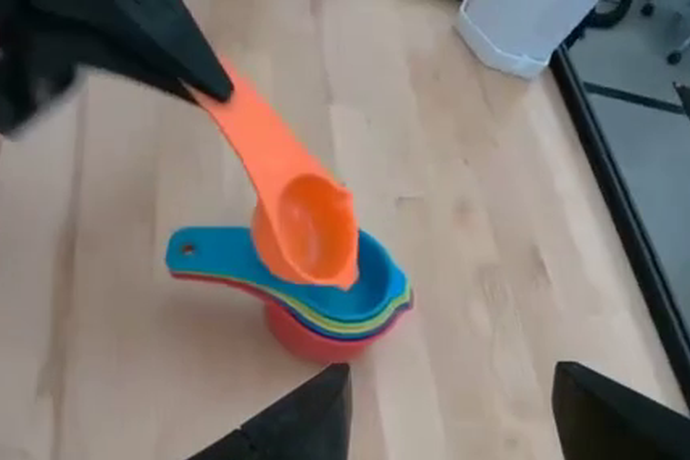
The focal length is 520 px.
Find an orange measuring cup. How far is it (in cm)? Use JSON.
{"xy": [303, 220], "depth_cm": 27.7}
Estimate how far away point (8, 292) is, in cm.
29.9
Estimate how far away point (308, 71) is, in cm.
47.6
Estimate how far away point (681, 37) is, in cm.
310.6
